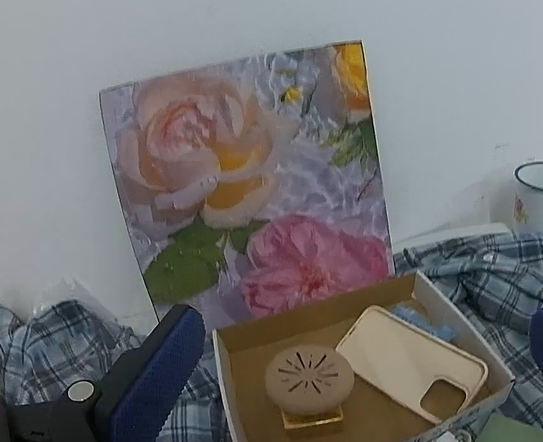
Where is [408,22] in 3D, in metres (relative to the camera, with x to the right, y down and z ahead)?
(0.160, -0.247, 0.421)

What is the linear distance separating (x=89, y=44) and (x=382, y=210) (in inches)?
15.28

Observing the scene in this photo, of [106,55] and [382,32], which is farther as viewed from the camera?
[382,32]

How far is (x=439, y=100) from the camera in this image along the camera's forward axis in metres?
0.48

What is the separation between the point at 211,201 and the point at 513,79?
1.531 ft

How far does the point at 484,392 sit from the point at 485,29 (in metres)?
0.47

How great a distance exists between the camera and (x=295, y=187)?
43.0 cm

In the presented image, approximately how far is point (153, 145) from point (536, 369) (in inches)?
18.05

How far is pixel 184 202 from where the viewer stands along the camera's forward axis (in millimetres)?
423

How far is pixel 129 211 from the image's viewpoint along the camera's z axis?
419mm

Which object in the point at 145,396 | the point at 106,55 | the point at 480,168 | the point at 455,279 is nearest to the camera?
the point at 145,396

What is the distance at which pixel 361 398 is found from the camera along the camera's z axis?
0.34m

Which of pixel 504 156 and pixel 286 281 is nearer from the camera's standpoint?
pixel 286 281

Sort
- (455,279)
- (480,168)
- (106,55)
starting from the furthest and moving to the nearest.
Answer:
(480,168) > (455,279) > (106,55)

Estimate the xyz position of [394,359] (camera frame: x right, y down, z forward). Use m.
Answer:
(0.114, 0.137, 0.355)

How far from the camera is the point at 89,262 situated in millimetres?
477

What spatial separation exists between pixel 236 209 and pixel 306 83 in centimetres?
15.5

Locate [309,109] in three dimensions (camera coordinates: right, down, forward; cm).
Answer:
(3.9, -11.9, 41.2)

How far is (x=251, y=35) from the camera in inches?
15.74

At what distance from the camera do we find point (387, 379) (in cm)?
34.4

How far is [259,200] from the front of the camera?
43.0cm

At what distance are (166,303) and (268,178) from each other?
189 mm

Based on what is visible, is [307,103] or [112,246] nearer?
[307,103]
